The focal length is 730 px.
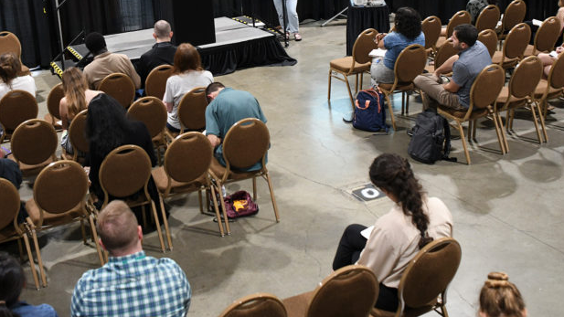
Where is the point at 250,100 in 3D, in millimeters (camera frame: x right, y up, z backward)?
(-242, 456, -5711)

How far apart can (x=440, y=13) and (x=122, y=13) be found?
17.5 feet

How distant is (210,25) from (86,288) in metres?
7.12

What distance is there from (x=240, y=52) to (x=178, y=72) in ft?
12.1

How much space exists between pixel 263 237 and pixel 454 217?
1.49 meters

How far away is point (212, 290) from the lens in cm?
491

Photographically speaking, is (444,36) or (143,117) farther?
(444,36)

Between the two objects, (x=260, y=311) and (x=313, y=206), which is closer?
(x=260, y=311)

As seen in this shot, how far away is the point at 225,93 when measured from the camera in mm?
5734

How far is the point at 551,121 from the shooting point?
7627 millimetres

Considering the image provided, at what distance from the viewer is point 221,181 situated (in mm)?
5630

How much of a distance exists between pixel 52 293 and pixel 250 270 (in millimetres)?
1352

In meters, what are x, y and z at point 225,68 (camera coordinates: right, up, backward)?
(-0.78, 1.25, -10.12)

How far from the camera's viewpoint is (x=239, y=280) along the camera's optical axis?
16.5 feet

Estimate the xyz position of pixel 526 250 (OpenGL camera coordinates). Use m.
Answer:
(1.72, -0.65, -5.19)

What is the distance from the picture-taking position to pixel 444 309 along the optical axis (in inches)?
162

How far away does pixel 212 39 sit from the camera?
32.9 ft

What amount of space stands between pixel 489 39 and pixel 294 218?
143 inches

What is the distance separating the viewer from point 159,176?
18.8 ft

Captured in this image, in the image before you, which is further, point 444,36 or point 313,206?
point 444,36

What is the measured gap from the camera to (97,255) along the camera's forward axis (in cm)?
546

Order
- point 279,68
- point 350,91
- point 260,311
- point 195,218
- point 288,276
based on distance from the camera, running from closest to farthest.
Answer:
point 260,311
point 288,276
point 195,218
point 350,91
point 279,68

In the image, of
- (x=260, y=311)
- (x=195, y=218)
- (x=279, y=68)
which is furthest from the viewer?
(x=279, y=68)
